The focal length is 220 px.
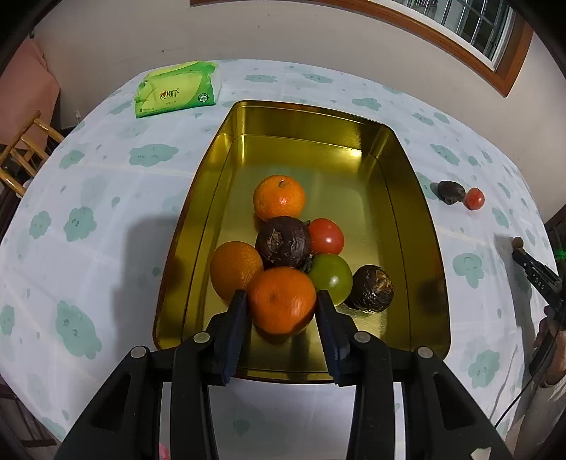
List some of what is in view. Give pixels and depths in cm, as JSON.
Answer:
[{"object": "orange", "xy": [282, 301], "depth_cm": 10.3}, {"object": "gold tin", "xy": [421, 226], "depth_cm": 15.1}, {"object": "green tomato", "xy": [331, 279], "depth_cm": 12.9}, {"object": "red tomato", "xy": [326, 236], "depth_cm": 15.0}]

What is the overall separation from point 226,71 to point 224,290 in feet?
1.496

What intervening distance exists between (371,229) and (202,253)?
149 mm

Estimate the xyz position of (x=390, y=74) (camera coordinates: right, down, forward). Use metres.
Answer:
(0.470, -0.719, 0.654)

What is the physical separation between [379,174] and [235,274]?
19.8cm

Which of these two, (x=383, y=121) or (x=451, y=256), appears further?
(x=383, y=121)

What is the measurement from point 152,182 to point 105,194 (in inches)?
2.54

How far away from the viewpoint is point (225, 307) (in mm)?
146

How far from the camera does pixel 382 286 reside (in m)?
0.137

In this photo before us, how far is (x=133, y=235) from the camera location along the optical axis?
0.164 metres

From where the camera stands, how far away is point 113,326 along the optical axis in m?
0.125

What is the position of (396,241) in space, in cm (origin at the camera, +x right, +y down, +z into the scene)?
(10.8, 0.0, 18.6)

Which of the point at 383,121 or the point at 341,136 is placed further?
the point at 383,121

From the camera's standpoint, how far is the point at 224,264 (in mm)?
129

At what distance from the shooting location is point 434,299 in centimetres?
12.2

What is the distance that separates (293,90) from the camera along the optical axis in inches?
12.50

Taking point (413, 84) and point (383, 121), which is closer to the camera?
point (383, 121)

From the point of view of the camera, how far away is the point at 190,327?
134 millimetres
